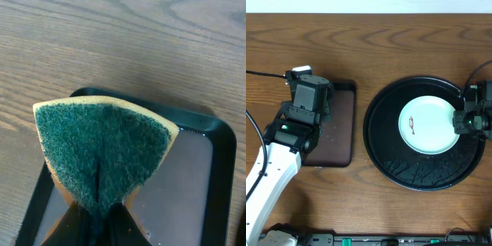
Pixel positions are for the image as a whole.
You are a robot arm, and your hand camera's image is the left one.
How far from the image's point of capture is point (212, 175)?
10.51 inches

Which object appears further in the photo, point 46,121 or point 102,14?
point 102,14

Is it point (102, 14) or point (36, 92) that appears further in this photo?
point (102, 14)

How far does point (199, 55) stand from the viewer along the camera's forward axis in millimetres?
326

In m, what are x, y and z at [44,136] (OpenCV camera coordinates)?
(-0.030, 0.005, 0.082)

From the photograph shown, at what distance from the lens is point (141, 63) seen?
0.32 m

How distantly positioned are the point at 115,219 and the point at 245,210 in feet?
0.80

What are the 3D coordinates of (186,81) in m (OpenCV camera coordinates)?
(0.084, -0.056, 0.311)

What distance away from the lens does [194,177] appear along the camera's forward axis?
0.873 ft

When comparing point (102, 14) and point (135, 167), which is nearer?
point (135, 167)

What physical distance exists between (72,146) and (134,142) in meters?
0.02

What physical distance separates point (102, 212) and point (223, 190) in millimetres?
200

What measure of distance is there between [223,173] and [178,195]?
0.05 m

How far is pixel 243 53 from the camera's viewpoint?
33.0 cm

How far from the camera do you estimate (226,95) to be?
307 millimetres

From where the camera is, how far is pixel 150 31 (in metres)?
0.34

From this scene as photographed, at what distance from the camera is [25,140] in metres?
0.27

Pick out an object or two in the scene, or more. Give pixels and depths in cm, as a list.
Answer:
- green-faced yellow sponge [103, 143]: 8.2 cm
